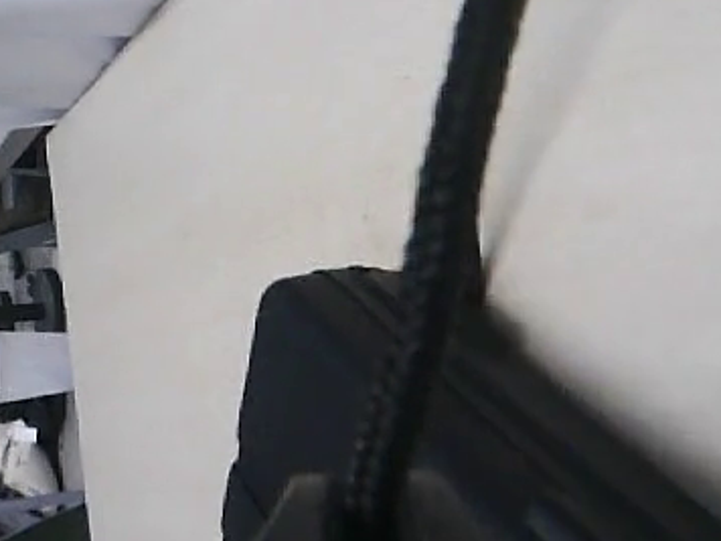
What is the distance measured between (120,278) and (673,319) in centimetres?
43.7

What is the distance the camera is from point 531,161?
287mm

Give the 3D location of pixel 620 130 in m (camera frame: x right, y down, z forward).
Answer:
(0.066, -0.035, 0.258)

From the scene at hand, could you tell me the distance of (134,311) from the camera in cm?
59.5

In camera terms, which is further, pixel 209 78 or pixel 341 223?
pixel 209 78

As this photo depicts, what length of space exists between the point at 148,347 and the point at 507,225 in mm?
330

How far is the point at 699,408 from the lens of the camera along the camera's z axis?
9.39 inches

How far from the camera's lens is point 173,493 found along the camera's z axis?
0.55 m

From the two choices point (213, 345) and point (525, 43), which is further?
point (213, 345)

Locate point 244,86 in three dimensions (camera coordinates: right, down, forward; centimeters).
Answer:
(-5.2, -8.3, 45.2)

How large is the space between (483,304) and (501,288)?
1.0cm

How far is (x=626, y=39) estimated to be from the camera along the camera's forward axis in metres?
0.26

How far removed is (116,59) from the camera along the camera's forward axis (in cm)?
60.4

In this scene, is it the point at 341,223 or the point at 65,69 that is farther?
the point at 65,69

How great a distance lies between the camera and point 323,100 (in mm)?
389

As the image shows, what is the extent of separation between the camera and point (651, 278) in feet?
0.82

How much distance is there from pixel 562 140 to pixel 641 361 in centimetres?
6.5

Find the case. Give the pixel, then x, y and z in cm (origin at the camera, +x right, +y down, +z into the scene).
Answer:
(341, 345), at (-0.5, 2.1, 28.1)
